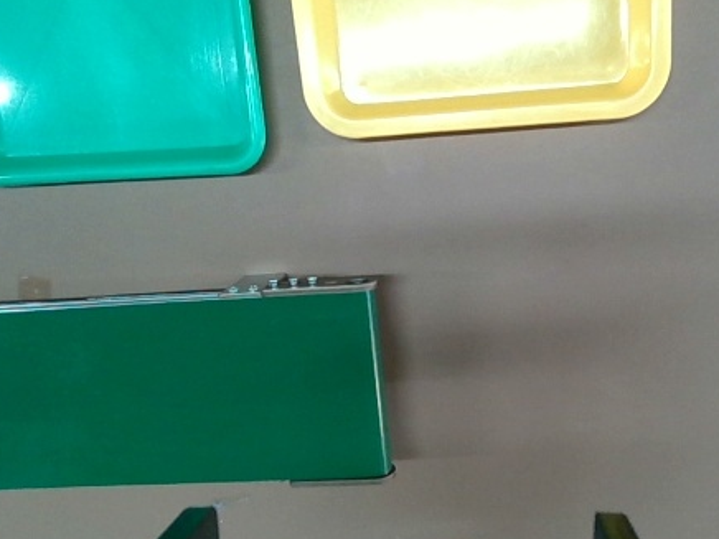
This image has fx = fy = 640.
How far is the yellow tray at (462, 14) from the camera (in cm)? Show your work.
Actual size ≈ 26.4 cm
Edges: (296, 18), (670, 18)
Size in pixels = 670 − 296 = 374 px
Distance from the camera = focal length × actual size ÷ size in pixels = 640 × 26.4 ÷ 374 = 45.2 cm
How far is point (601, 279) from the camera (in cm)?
52.0
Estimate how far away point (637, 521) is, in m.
0.577
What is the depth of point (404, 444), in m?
0.566
